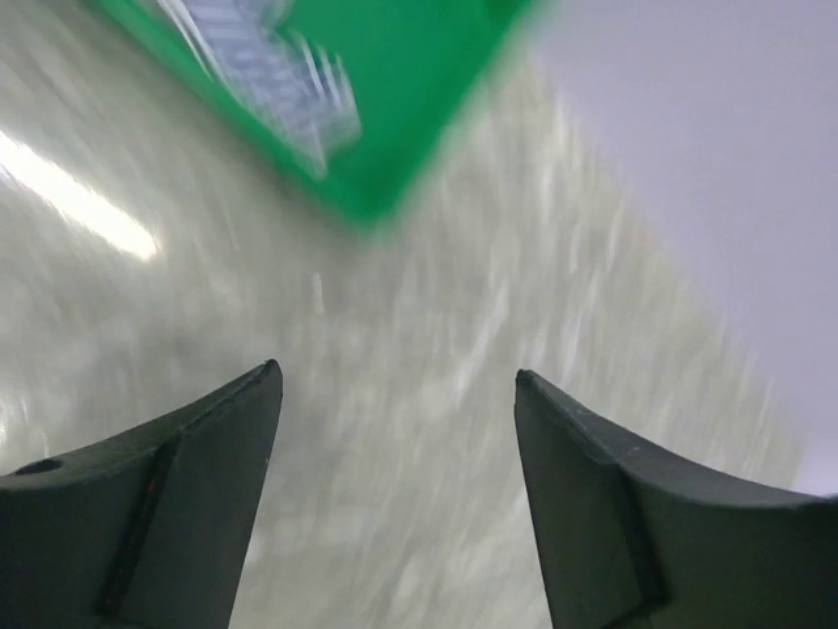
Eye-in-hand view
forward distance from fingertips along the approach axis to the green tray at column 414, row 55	31.2 centimetres
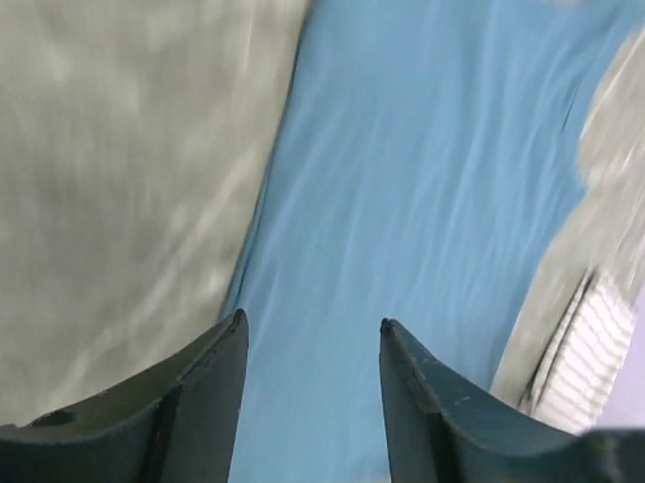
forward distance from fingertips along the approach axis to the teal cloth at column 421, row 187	20.4 centimetres
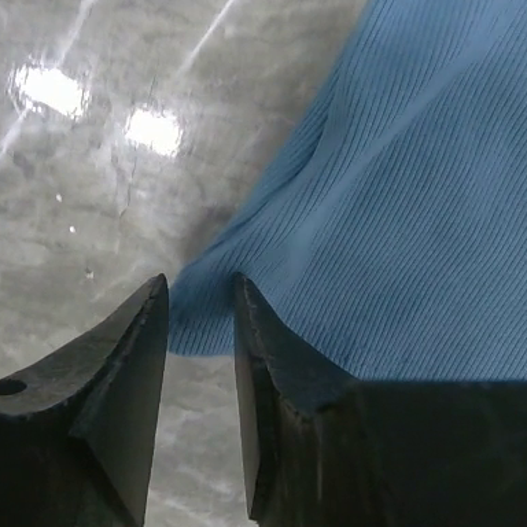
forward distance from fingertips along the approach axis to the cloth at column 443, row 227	1.1 centimetres
